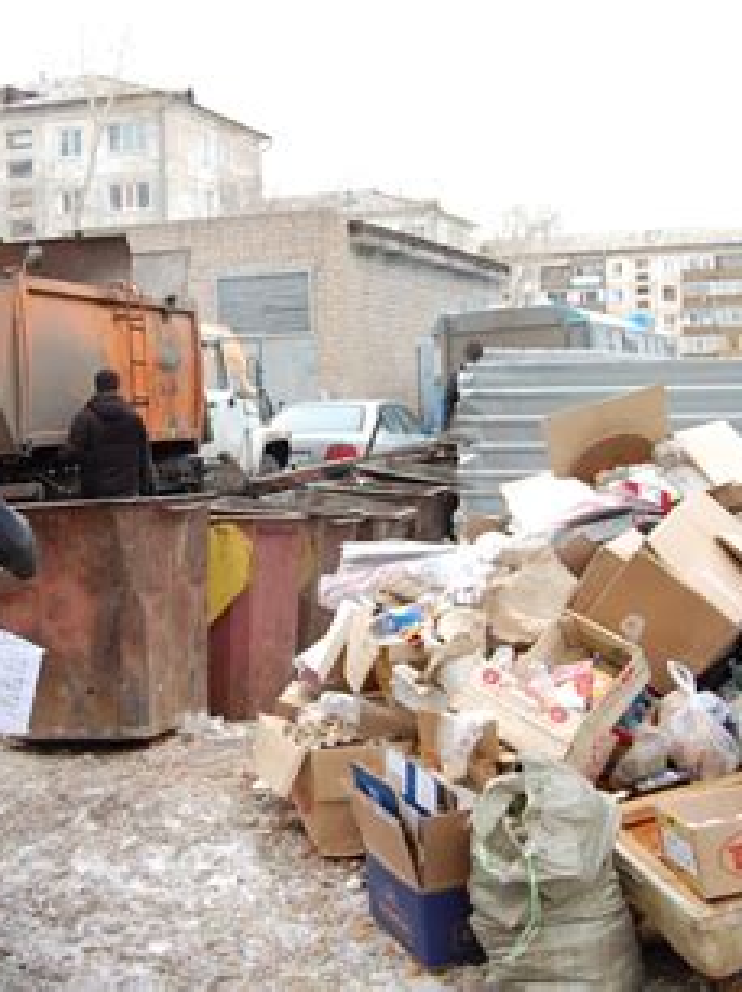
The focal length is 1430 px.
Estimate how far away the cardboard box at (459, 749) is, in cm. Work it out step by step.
Opposite edges: (417, 747), (501, 747)
Physical size: about 25.6 cm
Size in pixels = 501 - 417 = 84 px
Distance = focal length * physical size / size in pixels = 1430 * 25.6 / 84 = 435.8 cm
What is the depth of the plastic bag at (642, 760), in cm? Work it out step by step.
Opposite edges: (657, 727), (617, 789)
Physical size: about 22.8 cm
Size in pixels = sqrt((657 - 617)^2 + (789 - 727)^2) = 74 px
Distance = focal length * physical size / size in pixels = 1430 * 22.8 / 74 = 440.6 cm
